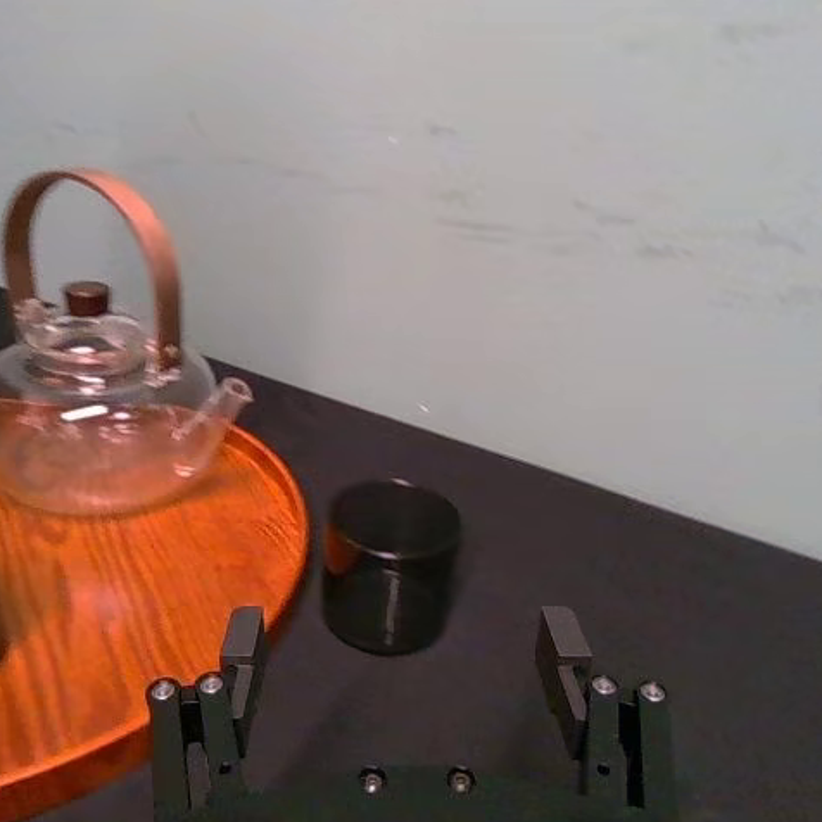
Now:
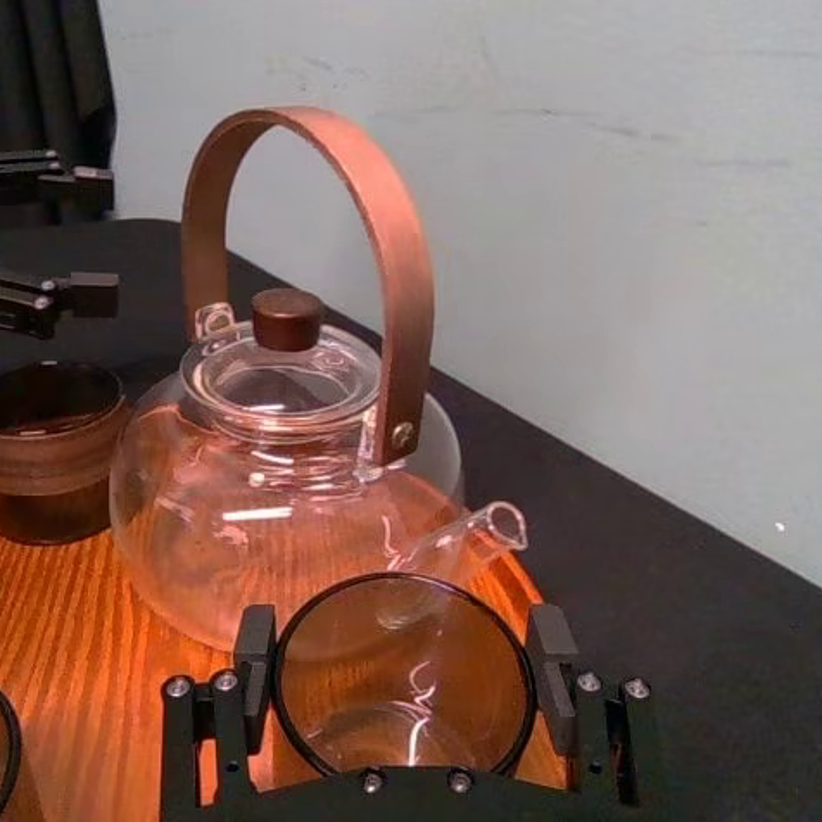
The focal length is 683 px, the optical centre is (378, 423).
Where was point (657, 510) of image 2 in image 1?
[355, 414]
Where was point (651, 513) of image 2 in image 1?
[351, 416]
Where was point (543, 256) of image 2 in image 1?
[258, 259]
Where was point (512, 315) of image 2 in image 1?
[244, 303]
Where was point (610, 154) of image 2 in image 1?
[288, 187]
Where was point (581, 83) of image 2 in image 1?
[262, 142]
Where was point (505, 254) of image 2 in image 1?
[232, 261]
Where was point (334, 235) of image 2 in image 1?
[97, 262]
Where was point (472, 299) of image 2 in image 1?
[215, 297]
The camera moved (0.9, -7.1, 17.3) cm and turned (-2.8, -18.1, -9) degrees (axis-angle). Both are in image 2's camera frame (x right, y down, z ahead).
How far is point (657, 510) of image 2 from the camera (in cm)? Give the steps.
In image 1: (355, 414)
Lens distortion: small
Corrected for the turn = (355, 414) rotated by (2.8, 18.1, 9) degrees = (580, 393)
Disparity in y = 393 - 510 = -117 px
Pixels from centre = 393 - 423 = -30 px
Depth = (focal length * move down - pixels from centre * move ahead) / disparity = (683 * (-7.1) - (-30) * 17.3) / (-117) = (-4849.3 - (-519)) / (-117) = -4330.3 / (-117) = 37.0 cm
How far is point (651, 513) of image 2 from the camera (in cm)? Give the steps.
In image 1: (351, 416)
Lens distortion: small
Corrected for the turn = (351, 416) rotated by (2.8, 18.1, 9) degrees = (575, 395)
Disparity in y = 395 - 513 = -118 px
Pixels from centre = 395 - 423 = -28 px
Depth = (focal length * move down - pixels from centre * move ahead) / disparity = (683 * (-7.1) - (-28) * 17.3) / (-118) = (-4849.3 - (-484.4)) / (-118) = -4364.9 / (-118) = 37.0 cm
